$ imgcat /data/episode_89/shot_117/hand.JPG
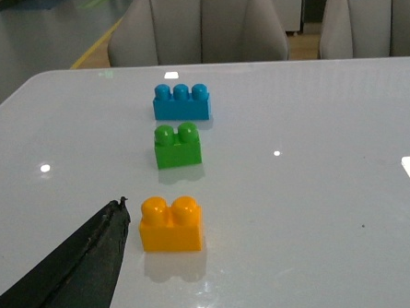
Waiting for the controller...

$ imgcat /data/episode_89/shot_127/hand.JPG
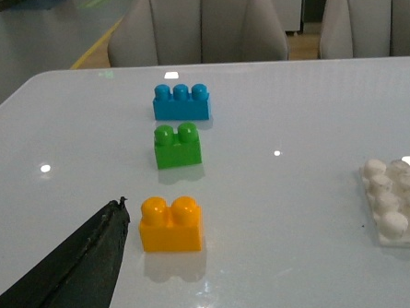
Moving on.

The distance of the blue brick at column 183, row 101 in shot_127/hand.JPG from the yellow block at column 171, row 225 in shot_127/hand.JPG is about 277 mm.
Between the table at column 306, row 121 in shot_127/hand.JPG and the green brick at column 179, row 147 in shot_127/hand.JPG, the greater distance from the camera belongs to the table.
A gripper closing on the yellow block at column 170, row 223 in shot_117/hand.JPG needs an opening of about 65 mm.
